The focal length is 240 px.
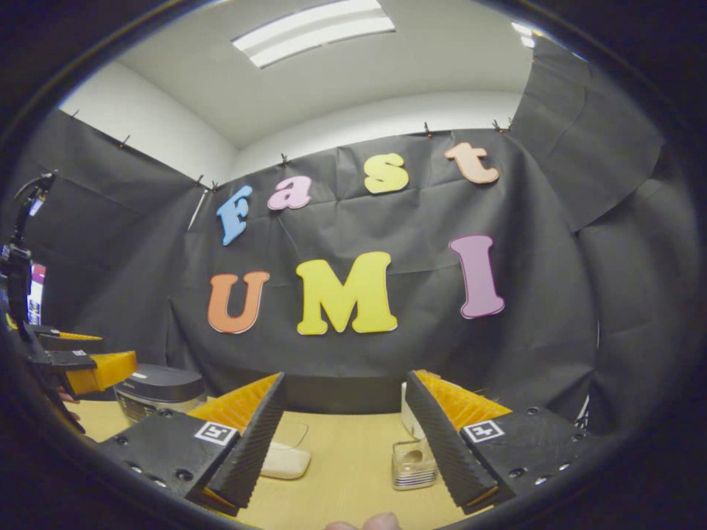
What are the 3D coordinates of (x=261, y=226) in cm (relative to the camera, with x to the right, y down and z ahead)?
(-43.3, -21.7, 108.1)

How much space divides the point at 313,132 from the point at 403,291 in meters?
2.25

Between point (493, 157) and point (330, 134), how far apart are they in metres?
1.71

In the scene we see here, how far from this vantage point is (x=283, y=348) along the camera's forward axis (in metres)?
0.80

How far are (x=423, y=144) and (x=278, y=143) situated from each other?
1848 mm

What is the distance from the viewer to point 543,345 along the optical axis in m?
0.59

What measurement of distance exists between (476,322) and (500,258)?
263 millimetres

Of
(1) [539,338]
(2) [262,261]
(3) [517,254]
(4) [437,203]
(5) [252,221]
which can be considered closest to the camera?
(1) [539,338]

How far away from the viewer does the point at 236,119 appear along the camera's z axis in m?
2.04

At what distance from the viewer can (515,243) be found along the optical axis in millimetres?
735

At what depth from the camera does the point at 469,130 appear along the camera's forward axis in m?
1.01

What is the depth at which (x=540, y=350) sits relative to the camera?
594mm

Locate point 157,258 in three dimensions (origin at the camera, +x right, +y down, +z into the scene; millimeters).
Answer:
(-1037, -75, 982)

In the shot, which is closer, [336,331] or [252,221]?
[336,331]

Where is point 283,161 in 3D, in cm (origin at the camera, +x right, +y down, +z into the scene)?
(-39.4, -70.1, 126.8)

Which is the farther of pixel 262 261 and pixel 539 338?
pixel 262 261

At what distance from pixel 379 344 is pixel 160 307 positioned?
1.10 metres

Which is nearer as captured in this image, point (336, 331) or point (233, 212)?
point (336, 331)

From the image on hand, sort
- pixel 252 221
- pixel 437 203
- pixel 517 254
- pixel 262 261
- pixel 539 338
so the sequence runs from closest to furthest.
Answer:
1. pixel 539 338
2. pixel 517 254
3. pixel 437 203
4. pixel 262 261
5. pixel 252 221

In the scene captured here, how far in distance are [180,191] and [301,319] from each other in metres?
1.23

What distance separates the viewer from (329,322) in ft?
2.62

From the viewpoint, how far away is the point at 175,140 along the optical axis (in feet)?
4.94

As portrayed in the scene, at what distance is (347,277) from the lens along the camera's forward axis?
0.84 m
